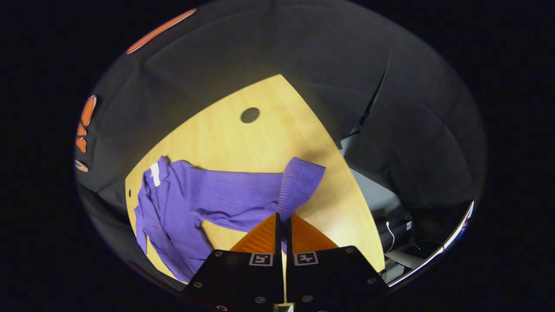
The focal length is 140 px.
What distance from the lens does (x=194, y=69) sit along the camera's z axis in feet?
0.693

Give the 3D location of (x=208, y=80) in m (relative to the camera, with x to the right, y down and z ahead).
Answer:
(-0.183, -0.234, 0.276)

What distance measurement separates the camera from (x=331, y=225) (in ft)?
0.711

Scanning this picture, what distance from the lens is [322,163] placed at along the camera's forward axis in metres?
0.263

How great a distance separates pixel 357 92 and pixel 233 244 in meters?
0.705

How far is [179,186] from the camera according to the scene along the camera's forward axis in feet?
1.021

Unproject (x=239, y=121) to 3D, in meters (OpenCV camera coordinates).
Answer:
(-0.106, -0.118, 0.352)

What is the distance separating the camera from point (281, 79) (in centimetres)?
37.4

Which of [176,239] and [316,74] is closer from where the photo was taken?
[176,239]

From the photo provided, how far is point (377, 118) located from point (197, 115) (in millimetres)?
776

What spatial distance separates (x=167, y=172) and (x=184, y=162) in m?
0.083

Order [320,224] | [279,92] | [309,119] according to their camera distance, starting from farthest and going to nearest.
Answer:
[279,92], [309,119], [320,224]

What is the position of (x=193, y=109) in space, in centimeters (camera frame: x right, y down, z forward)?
(-28.1, -18.7, 36.8)

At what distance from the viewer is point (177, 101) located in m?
0.287

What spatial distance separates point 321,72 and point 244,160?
0.389 m

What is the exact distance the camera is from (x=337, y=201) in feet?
0.755

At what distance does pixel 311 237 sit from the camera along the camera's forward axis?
0.090 m

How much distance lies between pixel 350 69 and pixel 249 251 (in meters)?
0.558

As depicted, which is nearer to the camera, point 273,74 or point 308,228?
point 308,228

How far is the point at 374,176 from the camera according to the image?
2.819ft

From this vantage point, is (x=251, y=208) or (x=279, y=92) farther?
(x=279, y=92)

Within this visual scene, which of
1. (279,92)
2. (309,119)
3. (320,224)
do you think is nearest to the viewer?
(320,224)

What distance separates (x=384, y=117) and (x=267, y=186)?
618 millimetres
